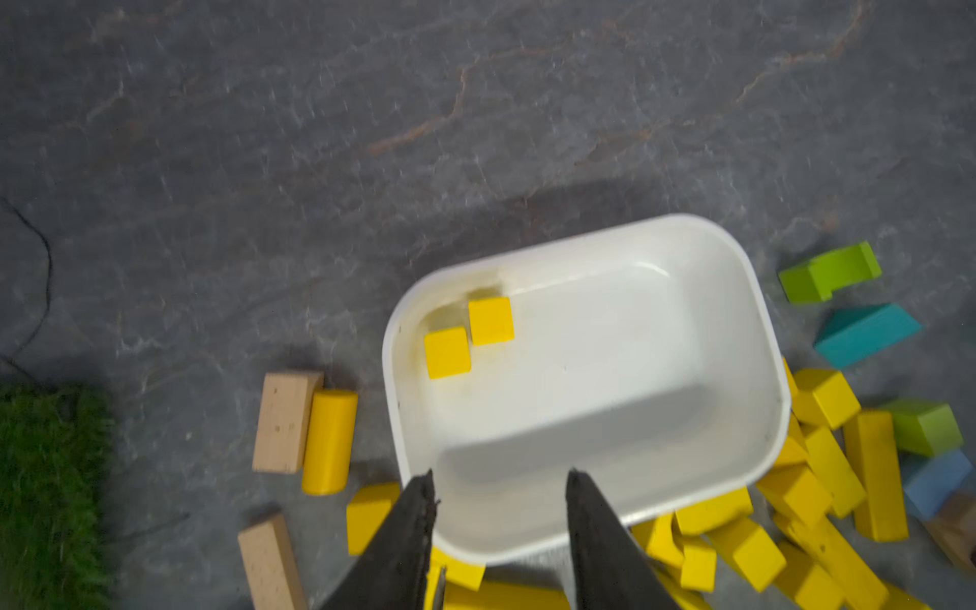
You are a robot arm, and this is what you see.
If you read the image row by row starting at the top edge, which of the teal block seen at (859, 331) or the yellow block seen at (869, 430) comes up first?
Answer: The teal block.
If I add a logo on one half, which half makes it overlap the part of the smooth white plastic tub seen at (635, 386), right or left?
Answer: Right.
